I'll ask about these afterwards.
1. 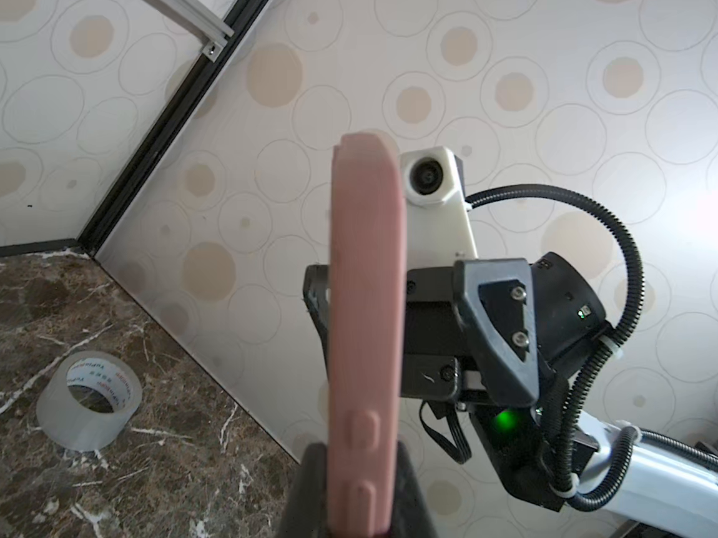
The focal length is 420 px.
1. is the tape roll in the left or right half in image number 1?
left
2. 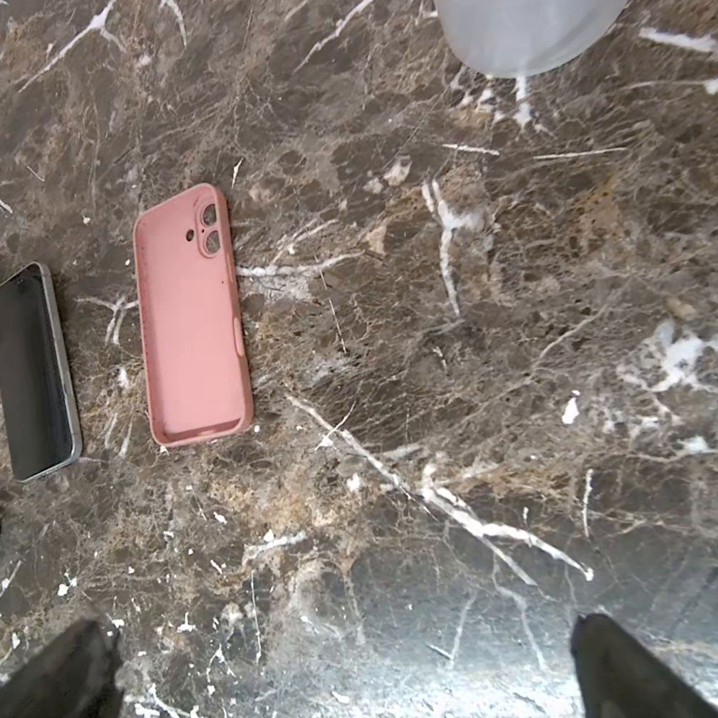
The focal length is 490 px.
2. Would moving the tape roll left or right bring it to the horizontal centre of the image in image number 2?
left
